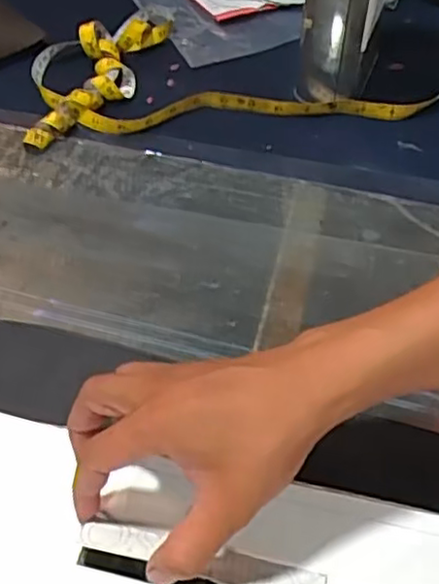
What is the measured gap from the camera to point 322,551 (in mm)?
382

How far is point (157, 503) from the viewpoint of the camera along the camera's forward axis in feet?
1.309

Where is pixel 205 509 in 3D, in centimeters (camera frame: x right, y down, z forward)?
(-0.7, 10.4, 34.1)

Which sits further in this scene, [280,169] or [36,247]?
[280,169]

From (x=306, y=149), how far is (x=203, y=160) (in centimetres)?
8.9

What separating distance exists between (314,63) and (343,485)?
0.345 m

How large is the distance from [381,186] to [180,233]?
16.9 centimetres

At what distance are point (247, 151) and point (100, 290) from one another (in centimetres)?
18.1

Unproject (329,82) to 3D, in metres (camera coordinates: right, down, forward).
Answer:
(0.097, -0.184, 0.573)

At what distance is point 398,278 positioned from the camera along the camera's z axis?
495mm

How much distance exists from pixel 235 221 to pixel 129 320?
0.117 metres

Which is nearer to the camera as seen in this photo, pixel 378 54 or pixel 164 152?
pixel 164 152

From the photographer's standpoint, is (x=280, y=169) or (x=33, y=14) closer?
(x=280, y=169)

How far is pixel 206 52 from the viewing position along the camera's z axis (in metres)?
0.623

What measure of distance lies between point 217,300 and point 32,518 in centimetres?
18.1

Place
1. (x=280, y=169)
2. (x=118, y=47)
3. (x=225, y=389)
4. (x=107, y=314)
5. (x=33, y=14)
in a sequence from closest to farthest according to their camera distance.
(x=225, y=389) < (x=107, y=314) < (x=280, y=169) < (x=118, y=47) < (x=33, y=14)

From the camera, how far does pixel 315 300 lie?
1.591ft

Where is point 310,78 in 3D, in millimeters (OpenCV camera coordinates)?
(82, -192, 583)

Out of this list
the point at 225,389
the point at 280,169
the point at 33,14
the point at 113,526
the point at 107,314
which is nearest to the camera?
the point at 225,389

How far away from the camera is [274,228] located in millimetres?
517

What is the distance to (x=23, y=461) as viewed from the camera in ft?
1.348

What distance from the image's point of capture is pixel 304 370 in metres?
0.344

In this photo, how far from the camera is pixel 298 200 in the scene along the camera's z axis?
535mm
